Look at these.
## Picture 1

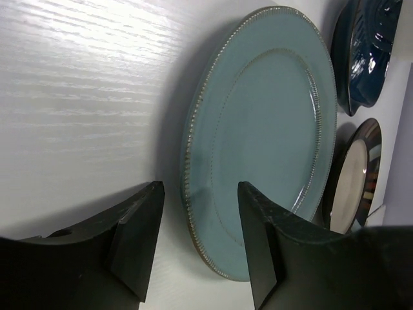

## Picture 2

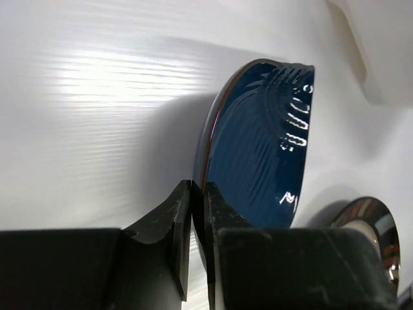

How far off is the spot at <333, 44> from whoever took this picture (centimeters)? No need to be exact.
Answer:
31
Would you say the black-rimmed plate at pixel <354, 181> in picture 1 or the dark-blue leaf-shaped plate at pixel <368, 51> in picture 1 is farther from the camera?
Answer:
black-rimmed plate
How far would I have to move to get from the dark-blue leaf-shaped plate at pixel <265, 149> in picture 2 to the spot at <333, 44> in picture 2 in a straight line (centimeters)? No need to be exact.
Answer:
21
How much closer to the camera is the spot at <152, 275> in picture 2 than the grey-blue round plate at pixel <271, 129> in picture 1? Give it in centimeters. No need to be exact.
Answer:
16
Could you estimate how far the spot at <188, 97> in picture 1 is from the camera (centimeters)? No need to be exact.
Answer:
15
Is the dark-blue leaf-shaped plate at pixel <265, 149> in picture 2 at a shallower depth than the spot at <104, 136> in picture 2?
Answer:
No
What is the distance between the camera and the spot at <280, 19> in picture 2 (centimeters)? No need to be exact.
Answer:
26
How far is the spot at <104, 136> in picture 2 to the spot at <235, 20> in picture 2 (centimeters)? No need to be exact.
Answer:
16
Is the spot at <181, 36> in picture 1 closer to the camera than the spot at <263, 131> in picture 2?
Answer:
Yes
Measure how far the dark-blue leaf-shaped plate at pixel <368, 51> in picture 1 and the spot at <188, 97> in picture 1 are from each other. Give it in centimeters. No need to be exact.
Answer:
30
